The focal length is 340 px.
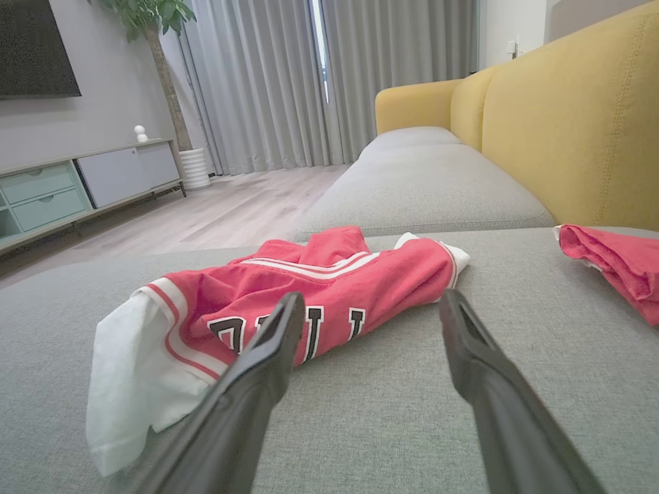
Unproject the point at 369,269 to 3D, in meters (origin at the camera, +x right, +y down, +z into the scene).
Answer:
(0.034, 0.019, 0.279)

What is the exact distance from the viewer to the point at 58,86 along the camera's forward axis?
7.969 feet

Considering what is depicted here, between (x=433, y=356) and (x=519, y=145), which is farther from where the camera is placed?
(x=519, y=145)

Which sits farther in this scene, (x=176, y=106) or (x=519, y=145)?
(x=176, y=106)

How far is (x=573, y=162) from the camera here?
60.3 centimetres

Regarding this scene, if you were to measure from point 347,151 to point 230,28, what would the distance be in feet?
5.453

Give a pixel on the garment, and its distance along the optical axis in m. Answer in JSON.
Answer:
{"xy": [352, 275], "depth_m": 0.279}

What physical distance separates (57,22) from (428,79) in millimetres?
2981

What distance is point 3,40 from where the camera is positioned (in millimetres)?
2107

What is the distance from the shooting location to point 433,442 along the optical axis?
18.5cm

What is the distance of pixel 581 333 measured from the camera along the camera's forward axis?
0.238m

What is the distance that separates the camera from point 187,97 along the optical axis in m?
3.924

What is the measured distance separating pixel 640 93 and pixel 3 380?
86.0 centimetres

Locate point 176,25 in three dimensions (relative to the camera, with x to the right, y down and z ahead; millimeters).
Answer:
(-1248, -1819, 3020)

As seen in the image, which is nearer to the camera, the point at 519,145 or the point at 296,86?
the point at 519,145

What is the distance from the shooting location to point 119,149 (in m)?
2.532

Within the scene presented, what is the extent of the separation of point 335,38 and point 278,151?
128.1cm

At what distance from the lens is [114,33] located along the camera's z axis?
3020mm
